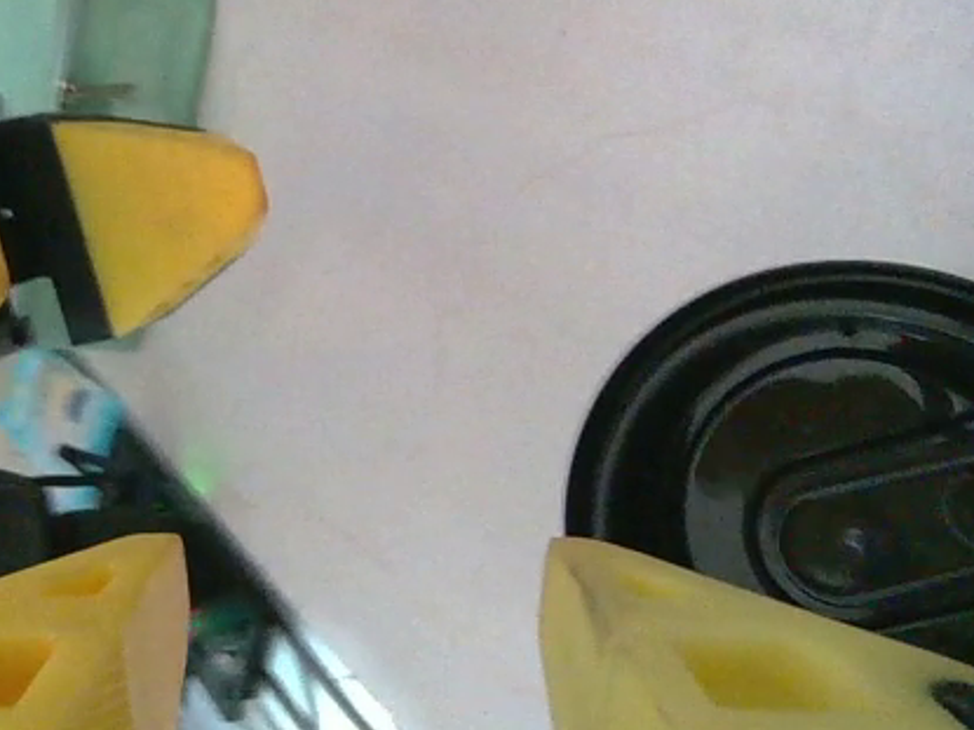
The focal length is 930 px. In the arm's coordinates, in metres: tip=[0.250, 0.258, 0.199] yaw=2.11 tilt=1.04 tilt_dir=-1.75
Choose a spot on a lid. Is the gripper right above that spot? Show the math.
Lid: pixel (808, 440)
Where the gripper would land: (822, 504)
Error right in the picture ≈ -0.002 m
Error up in the picture ≈ 0.010 m
Picture right, in the arm's axes = (cos(yaw), sin(yaw)) = (cos(2.11), sin(2.11)) = (-0.513, 0.858)
Picture up, in the arm's axes = (-sin(yaw), cos(yaw)) = (-0.858, -0.513)
Move = error right * picture right + error up * picture up = -0.002 * (-0.513, 0.858) + 0.010 * (-0.858, -0.513) = (-0.008, -0.007) m
Goal = tip + move = (0.250, 0.258) + (-0.008, -0.007) = (0.242, 0.251) m
Length of the move = sqrt((-0.008)^2 + (-0.007)^2) = 0.011 m
Lined up (within 0.02 m)? 0.011 < 0.02, so yes
